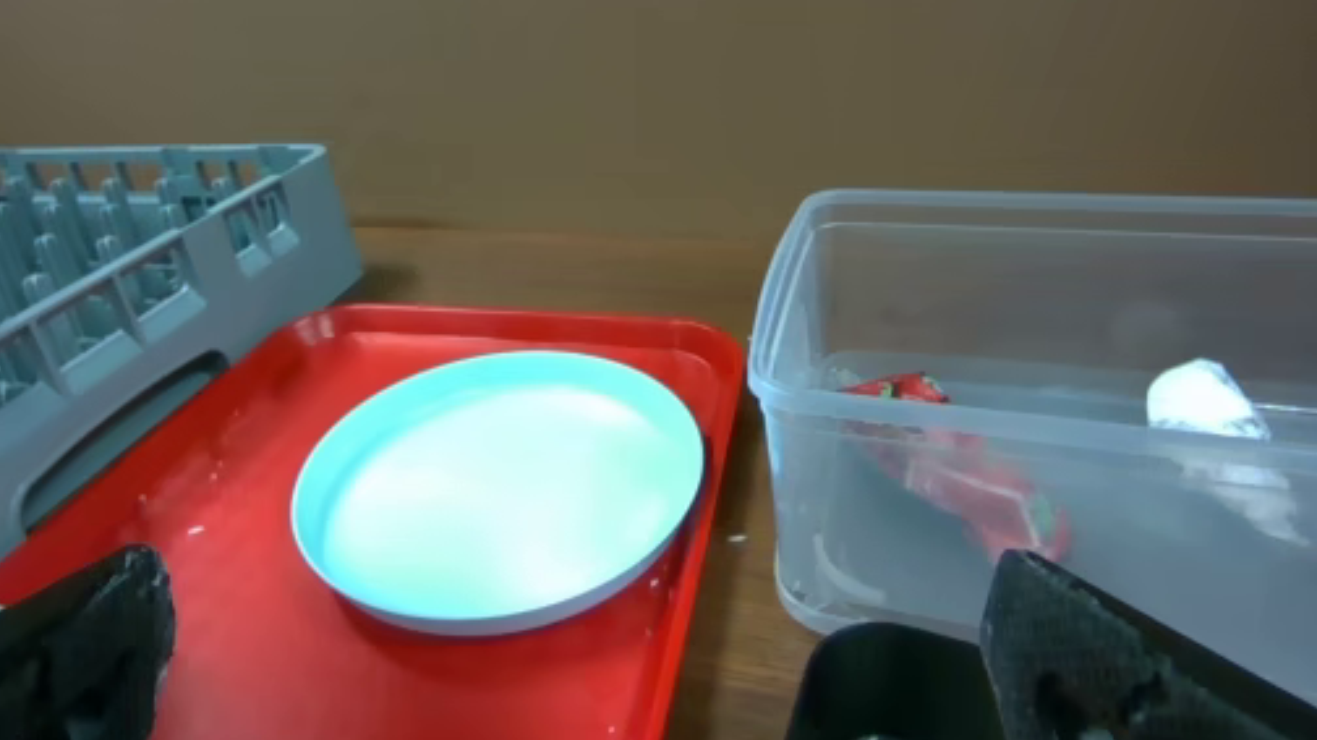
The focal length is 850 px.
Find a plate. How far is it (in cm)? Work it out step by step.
Location: (495, 490)
Opposite edges: (299, 544), (702, 443)
Span in the image = √((702 − 299)² + (544 − 443)²) = 415 px
Real span ≈ 18.0 cm
Distance = focal length × real span ÷ span in the image = 850 × 18.0 ÷ 415 = 36.9 cm
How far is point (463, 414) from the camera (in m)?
0.447
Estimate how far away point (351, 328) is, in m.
0.555
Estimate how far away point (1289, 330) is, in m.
0.361
